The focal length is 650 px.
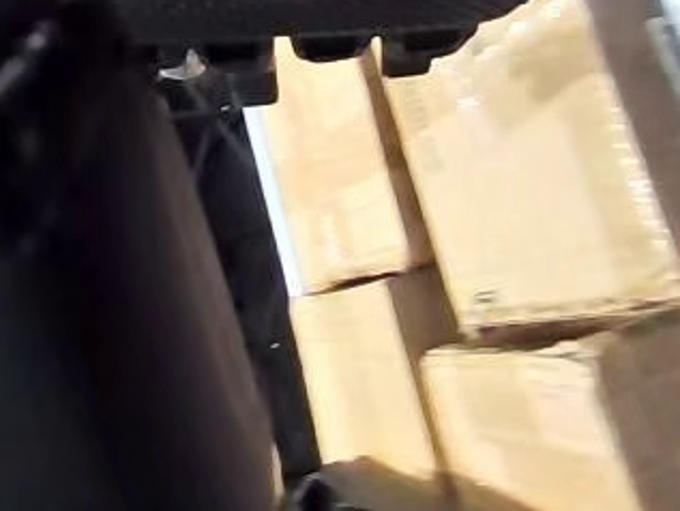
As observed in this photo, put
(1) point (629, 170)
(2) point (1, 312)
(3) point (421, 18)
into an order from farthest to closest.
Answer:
(1) point (629, 170)
(3) point (421, 18)
(2) point (1, 312)

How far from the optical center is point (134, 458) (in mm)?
52

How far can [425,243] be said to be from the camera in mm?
348

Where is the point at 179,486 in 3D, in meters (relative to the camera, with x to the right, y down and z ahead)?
(-0.014, 0.020, 0.056)

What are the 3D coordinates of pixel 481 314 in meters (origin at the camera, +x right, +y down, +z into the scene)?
(0.063, 0.026, 0.318)

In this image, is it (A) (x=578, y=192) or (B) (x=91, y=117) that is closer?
(B) (x=91, y=117)

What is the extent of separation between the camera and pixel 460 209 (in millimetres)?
318

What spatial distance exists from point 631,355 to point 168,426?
0.224 m

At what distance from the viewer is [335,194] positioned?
39.1 cm

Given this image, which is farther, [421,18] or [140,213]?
[421,18]

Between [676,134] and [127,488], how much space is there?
24.1cm

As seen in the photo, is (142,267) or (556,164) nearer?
(142,267)

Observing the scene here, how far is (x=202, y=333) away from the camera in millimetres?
60

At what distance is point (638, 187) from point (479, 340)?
0.112 metres

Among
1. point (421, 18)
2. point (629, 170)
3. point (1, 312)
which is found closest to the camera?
point (1, 312)

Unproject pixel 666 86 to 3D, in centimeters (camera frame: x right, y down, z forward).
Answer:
(11.2, -6.0, 24.4)

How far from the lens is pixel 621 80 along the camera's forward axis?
0.245m

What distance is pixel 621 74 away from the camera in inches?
9.66

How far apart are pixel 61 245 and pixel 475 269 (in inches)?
11.22

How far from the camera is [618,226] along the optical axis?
253 millimetres

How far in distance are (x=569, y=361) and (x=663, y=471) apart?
0.043m

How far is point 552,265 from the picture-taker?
0.280m

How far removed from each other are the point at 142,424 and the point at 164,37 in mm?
47
